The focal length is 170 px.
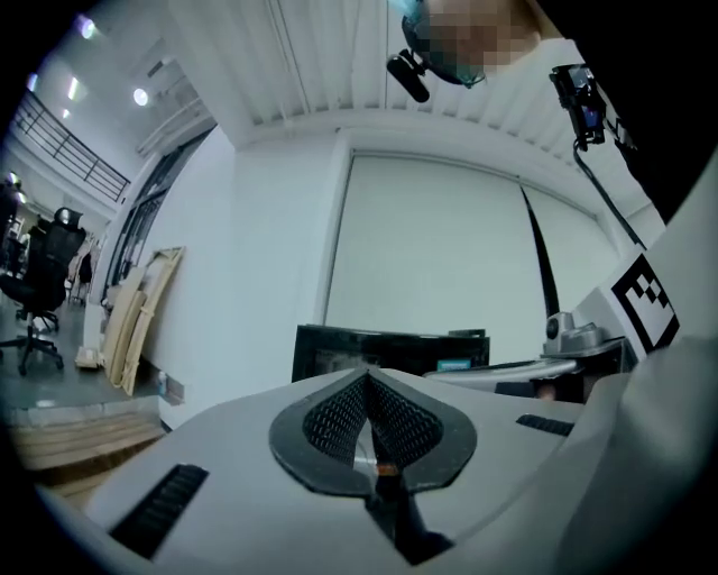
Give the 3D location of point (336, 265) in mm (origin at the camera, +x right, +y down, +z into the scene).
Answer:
(-170, -137, 1114)

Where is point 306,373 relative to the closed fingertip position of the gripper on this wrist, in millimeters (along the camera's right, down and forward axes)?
(-115, 117, 191)

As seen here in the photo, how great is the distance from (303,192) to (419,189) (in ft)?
2.99

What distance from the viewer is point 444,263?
42.62 inches

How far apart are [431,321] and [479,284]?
1.478 feet

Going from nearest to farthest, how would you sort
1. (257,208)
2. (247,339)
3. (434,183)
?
(247,339) → (257,208) → (434,183)

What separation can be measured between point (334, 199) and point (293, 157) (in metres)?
0.67

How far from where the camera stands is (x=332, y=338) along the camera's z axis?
0.31 m

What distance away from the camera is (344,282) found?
108.3 cm

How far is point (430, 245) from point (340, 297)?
0.71 metres

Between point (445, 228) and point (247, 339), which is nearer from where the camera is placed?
point (247, 339)

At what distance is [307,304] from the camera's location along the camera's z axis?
0.89 metres

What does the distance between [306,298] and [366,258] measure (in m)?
0.47

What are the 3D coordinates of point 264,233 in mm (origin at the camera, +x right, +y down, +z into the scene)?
(-659, -360, 1027)

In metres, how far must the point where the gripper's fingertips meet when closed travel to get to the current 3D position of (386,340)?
0.20

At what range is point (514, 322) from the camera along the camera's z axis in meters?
0.96

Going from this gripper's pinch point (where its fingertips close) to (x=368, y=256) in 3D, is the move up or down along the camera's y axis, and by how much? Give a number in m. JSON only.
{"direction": "up", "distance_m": 0.251}

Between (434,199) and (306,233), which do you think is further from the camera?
(434,199)

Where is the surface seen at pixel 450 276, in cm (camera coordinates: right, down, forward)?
(59.5, -6.2, 105.8)

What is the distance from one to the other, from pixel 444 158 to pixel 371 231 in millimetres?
1109

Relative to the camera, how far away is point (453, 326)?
38.52 inches

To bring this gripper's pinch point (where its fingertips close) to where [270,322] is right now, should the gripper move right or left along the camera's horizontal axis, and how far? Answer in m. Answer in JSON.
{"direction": "left", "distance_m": 0.522}

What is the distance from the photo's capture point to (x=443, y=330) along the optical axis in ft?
3.19

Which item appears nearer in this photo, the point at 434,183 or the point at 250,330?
the point at 250,330

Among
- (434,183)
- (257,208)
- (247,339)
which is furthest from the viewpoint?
(434,183)

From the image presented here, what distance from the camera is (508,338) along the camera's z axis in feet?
3.06

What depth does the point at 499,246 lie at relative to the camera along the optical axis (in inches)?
43.19
